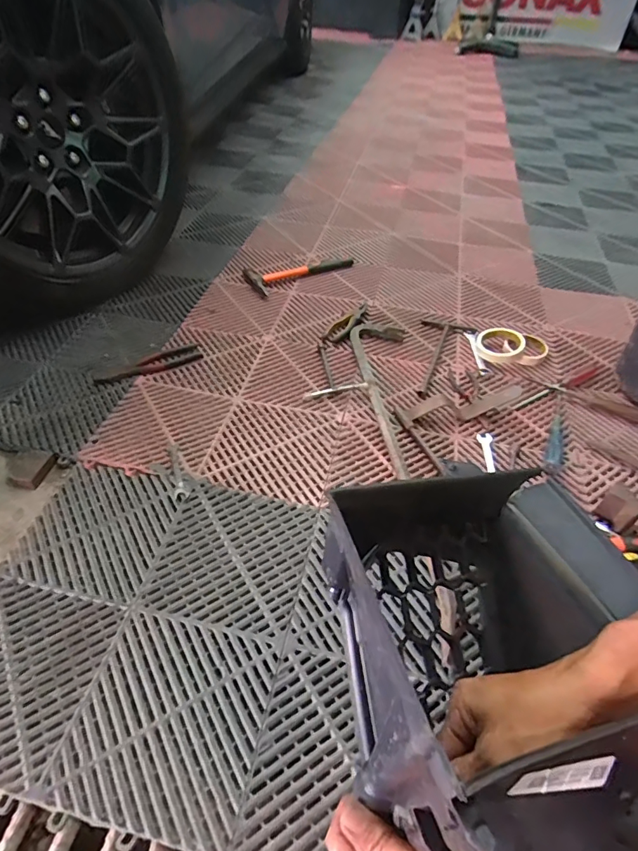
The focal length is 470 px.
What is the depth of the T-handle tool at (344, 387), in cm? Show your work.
Opposite edges: (317, 344), (367, 388)
Actual size across the view ≈ 13.4 cm
Apparent size = √((367 - 317)² + (388 - 344)²) = 67 px
Distance = focal length × actual size / apparent size = 470 × 13.4 / 67 = 94.0 cm
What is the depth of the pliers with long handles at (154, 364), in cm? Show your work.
Opposite edges: (93, 381), (200, 350)
Actual size across the view ≈ 21.9 cm
Apparent size = √((200 - 93)² + (381 - 350)²) = 111 px
Distance = focal length × actual size / apparent size = 470 × 21.9 / 111 = 92.7 cm
